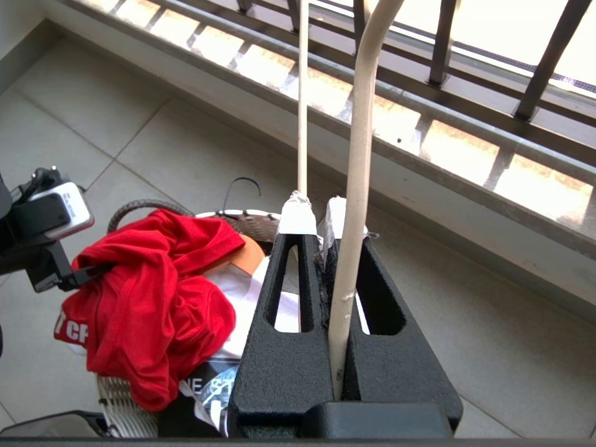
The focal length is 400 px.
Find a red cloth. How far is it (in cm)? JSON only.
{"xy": [149, 317], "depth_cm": 44.6}
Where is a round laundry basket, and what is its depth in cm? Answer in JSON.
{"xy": [130, 421], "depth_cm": 51.8}
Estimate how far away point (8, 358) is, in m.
0.976
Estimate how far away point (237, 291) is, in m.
0.557
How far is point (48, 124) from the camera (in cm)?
126.4
